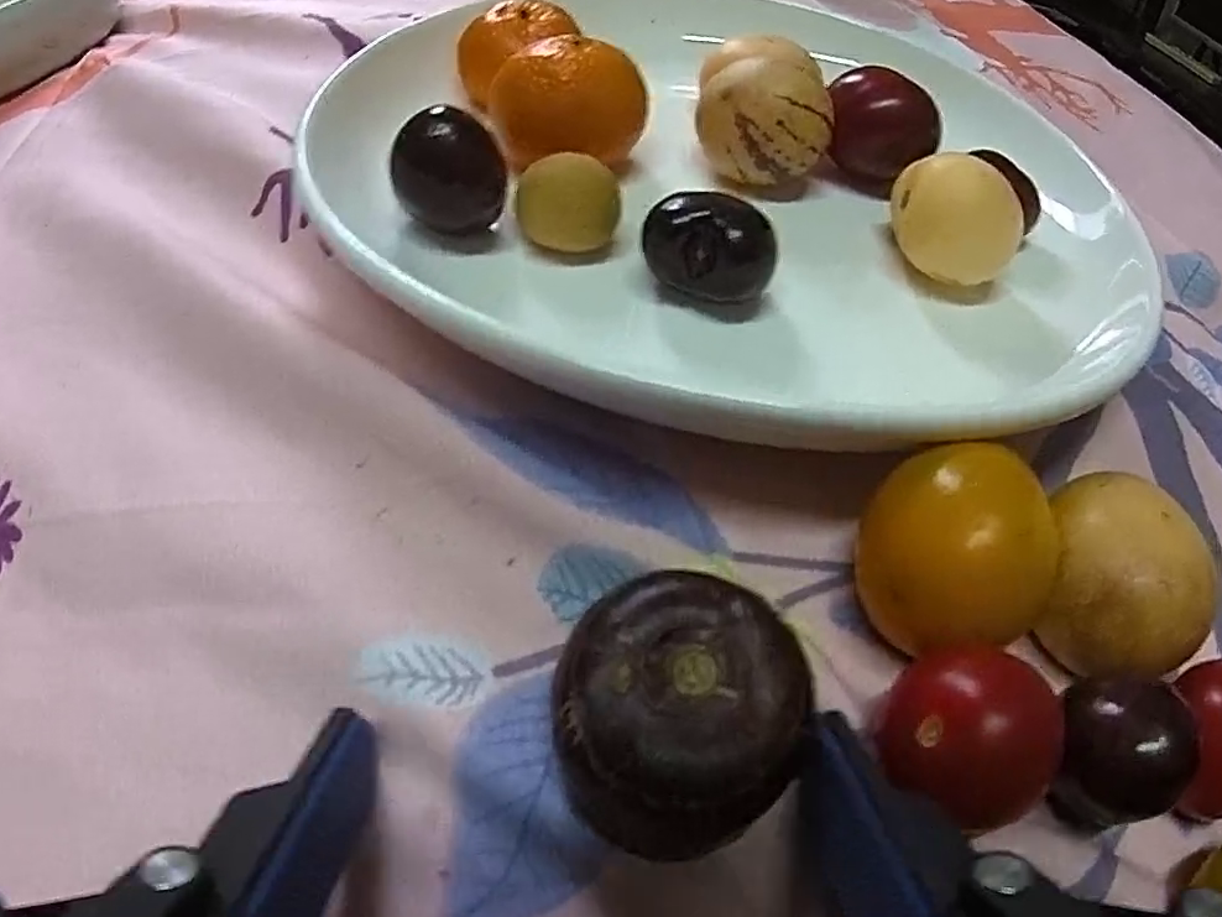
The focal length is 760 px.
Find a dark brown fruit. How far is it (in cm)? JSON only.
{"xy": [685, 714], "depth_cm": 10.4}
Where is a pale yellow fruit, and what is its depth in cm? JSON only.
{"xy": [1131, 590], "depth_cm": 11.3}
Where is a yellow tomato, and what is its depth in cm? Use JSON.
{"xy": [956, 550], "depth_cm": 11.4}
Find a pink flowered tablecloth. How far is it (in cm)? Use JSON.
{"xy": [89, 479], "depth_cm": 15.0}
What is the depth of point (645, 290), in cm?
18.0
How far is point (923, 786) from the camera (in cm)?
9.8
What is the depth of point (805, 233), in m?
0.200
